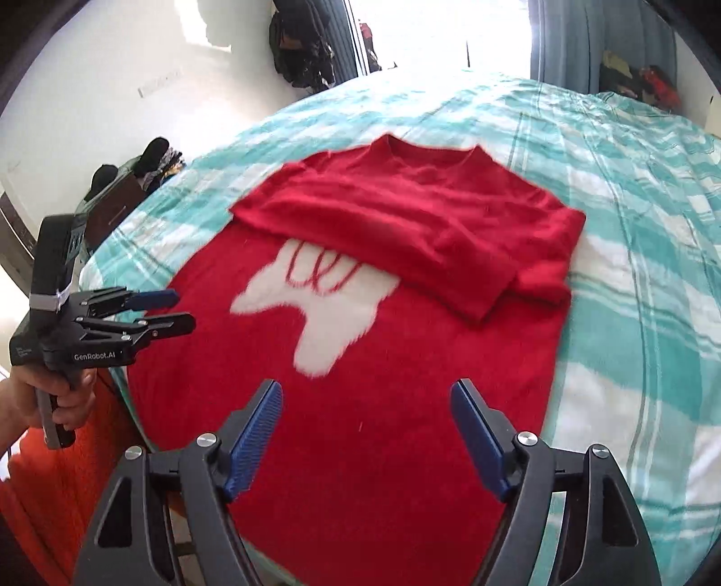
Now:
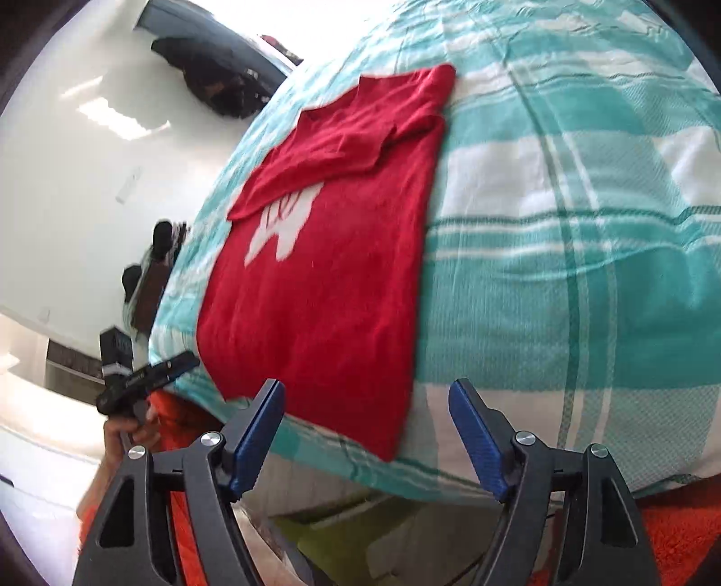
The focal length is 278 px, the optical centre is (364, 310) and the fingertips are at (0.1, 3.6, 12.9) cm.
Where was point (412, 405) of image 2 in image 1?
out of view
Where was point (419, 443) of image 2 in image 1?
out of view
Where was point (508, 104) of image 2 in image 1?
[628, 325]
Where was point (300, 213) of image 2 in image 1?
[354, 309]
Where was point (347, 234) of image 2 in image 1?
[427, 409]
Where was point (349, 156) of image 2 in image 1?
[449, 268]
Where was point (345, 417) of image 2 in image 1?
out of view
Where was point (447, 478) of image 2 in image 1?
out of view
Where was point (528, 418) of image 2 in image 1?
out of view
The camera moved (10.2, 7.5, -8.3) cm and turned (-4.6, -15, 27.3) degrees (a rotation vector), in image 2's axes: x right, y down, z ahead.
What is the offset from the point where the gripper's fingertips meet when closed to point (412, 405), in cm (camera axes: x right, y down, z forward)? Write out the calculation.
Same point in image 1: out of view, so can't triangulate
Depth by eye: about 15.7 cm
Right of the camera: about 2.8 cm
Down from the camera: about 5.6 cm
From the fingertips = (right, down, depth) - fingertips = (2.8, 5.6, 15.7) - (0.1, 3.6, 12.9) = (2.7, 2.0, 2.8) cm
Between the fingers? no
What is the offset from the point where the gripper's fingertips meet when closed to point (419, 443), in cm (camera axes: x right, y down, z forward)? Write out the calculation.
Same point in image 1: out of view, so can't triangulate
Depth by eye: about 16.3 cm
Right of the camera: about 3.5 cm
Down from the camera: about 8.6 cm
From the fingertips = (right, down, depth) - fingertips = (3.5, 8.6, 16.3) - (0.1, 3.6, 12.9) = (3.4, 5.0, 3.4) cm
Between the fingers? no
